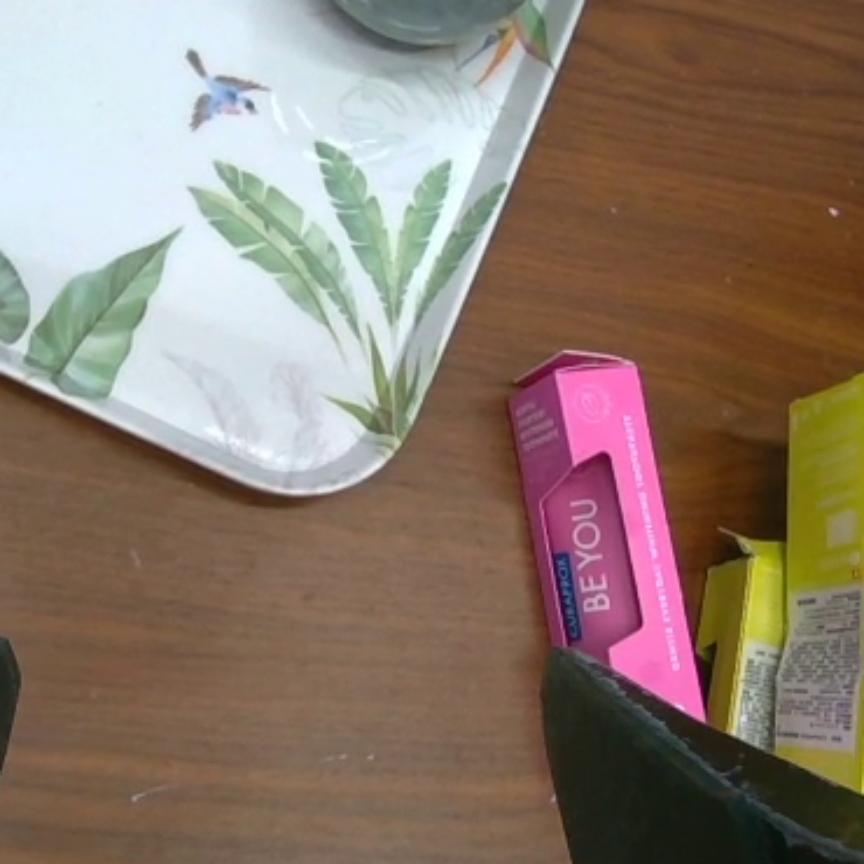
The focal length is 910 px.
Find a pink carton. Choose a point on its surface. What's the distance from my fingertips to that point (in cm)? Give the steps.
Where the fingertips would meet: pixel (275, 664), depth ~ 14.8 cm
Pink carton: pixel (608, 577), depth ~ 31.4 cm
Ahead = object depth - fingertip depth = 31.4 - 14.8 = 16.6 cm
Right of the fingertips ~ 10.6 cm
Down from the fingertips ~ -0.2 cm
Total distance = sqrt(ahead**2 + right**2 + down**2) = sqrt(16.6**2 + 10.6**2 + (-0.2)**2) = 19.7 cm
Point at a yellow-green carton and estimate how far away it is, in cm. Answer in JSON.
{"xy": [862, 437], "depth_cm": 30.1}
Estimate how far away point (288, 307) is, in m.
0.324
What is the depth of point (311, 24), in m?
0.341
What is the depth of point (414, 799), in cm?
31.4
